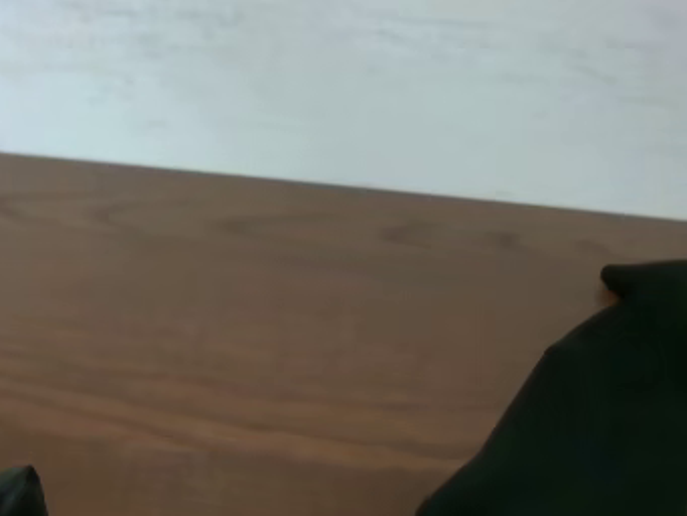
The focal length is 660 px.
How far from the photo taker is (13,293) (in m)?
0.433

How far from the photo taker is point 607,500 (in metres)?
0.295

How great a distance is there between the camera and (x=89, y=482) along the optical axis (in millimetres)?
303

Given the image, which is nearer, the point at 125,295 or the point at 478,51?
the point at 125,295

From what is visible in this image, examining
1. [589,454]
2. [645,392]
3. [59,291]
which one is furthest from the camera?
[59,291]

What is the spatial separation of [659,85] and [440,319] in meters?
0.289

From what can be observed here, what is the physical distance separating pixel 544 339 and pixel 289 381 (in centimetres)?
17.3

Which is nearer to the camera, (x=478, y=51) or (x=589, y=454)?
(x=589, y=454)

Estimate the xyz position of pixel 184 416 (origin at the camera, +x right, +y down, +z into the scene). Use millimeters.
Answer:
(-84, 84, 345)

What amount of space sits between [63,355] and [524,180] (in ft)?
1.332

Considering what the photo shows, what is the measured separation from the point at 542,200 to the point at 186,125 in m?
0.331

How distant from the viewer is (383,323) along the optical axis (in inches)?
16.95

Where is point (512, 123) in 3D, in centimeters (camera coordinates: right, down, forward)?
(14.7, -11.5, 56.5)

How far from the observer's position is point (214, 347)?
39.6 centimetres

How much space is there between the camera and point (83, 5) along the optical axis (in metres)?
0.559

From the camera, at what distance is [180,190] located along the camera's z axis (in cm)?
58.7

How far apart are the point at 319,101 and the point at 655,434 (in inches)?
14.94

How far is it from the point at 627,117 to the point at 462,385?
1.023 feet

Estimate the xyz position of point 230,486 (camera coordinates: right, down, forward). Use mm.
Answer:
(-53, 108, 307)

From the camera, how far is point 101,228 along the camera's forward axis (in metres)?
0.515

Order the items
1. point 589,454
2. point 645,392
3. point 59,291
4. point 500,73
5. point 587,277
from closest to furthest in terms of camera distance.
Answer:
1. point 589,454
2. point 645,392
3. point 59,291
4. point 587,277
5. point 500,73

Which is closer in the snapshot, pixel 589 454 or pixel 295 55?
pixel 589 454

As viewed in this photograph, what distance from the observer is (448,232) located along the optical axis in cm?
54.8
